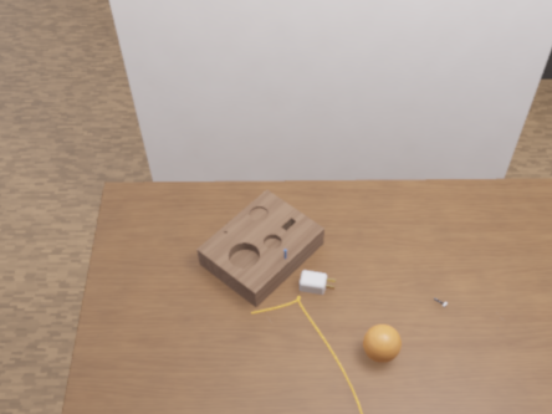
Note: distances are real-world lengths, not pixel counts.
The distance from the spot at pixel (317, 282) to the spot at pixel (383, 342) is 15.5 cm.
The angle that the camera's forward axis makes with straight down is 39 degrees.
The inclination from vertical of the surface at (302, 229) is 90 degrees.
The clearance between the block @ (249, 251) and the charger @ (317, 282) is 1.9 cm.
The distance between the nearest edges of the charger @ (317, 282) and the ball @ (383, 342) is 9.7 cm.
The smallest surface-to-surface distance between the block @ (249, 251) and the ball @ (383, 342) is 16.7 cm.
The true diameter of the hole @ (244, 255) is 5.0 cm.
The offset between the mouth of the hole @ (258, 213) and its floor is 0.5 cm.
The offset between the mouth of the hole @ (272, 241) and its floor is 1.2 cm.
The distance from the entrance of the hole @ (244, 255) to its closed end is 2.0 cm.
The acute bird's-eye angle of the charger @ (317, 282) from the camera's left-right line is 12 degrees.
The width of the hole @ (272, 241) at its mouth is 3.0 cm.
